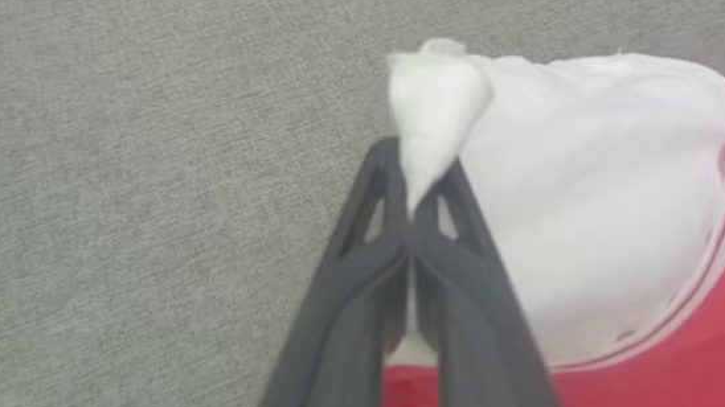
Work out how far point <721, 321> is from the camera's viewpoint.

20.7 centimetres

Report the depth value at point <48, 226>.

22.8 centimetres

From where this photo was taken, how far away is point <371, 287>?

7.7 centimetres

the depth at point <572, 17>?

26.3 centimetres

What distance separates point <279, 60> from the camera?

25.5 centimetres

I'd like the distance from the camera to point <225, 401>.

20.3 centimetres

